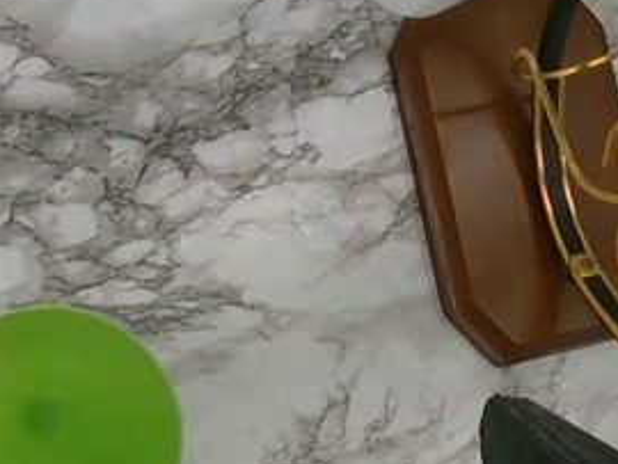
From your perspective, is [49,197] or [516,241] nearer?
[49,197]

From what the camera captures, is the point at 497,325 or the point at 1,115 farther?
the point at 497,325

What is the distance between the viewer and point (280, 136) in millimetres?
487

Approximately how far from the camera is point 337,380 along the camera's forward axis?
476mm

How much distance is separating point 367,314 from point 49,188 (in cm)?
17.9

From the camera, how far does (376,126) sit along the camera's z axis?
0.505 meters

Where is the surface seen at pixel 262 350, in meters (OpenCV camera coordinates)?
(-0.025, 0.063, 0.466)

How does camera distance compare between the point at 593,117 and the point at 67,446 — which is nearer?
the point at 67,446

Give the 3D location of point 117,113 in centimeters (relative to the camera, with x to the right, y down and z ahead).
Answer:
(-9.8, -6.0, 46.1)

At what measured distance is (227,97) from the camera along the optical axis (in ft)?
1.579

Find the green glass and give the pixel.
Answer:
[56,437]

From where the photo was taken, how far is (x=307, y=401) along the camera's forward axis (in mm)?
469

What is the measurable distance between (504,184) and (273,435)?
0.614 ft

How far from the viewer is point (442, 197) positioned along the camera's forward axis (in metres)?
0.493

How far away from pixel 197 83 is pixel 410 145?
121mm

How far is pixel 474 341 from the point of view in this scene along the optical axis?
0.497 meters

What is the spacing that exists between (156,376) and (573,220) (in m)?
0.294

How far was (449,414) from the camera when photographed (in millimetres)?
493
